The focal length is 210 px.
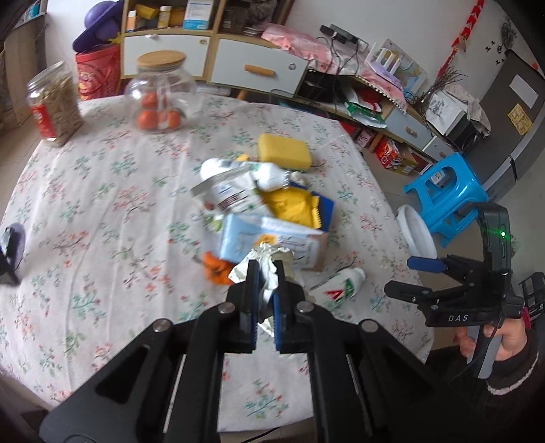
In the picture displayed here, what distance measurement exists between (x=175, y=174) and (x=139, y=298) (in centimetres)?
17.4

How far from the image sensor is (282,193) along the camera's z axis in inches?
10.80

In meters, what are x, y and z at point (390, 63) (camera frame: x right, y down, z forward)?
(0.729, -0.871, 0.812)

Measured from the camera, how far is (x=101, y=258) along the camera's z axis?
0.600 ft

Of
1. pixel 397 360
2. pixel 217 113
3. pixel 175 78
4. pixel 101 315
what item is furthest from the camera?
pixel 217 113

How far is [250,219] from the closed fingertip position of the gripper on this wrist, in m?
0.10

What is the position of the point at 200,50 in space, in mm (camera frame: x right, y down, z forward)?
(-245, -626, 593)

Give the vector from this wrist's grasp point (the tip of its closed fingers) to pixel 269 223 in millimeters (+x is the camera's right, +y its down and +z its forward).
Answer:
(6, -25, 98)

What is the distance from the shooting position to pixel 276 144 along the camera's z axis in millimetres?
339

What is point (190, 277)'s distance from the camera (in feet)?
0.69

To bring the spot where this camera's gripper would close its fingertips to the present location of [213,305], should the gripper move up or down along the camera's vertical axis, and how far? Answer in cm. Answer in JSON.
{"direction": "down", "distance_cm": 6.1}

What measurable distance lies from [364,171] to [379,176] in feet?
2.59

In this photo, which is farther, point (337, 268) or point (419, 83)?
point (419, 83)

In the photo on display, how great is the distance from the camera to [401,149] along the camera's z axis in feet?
3.61

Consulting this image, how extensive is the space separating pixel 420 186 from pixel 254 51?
1120 millimetres

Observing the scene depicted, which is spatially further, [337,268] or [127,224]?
[337,268]

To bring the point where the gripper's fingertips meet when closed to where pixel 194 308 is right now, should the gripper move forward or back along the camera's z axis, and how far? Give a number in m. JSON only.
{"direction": "forward", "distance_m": 0.063}

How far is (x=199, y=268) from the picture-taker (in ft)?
0.72

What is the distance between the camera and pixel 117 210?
22.0cm

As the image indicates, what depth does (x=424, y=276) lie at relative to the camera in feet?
2.53

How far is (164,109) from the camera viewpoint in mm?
261

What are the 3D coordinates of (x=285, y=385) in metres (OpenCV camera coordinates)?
(0.023, 0.186, 0.171)

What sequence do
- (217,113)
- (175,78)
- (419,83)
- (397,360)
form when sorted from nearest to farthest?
(397,360) → (175,78) → (217,113) → (419,83)

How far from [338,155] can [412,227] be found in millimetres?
311

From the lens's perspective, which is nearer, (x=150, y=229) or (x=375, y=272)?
(x=150, y=229)

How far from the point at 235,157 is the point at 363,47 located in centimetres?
110.6

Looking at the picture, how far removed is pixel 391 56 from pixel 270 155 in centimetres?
116.3
